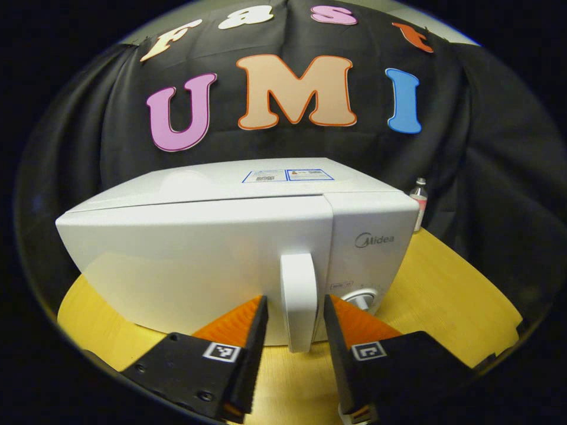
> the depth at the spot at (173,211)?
approximately 116 millimetres
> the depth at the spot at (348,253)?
approximately 126 millimetres
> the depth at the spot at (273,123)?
approximately 472 millimetres
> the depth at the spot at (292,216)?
approximately 112 millimetres
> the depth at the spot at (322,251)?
approximately 123 millimetres
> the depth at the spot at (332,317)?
approximately 104 millimetres
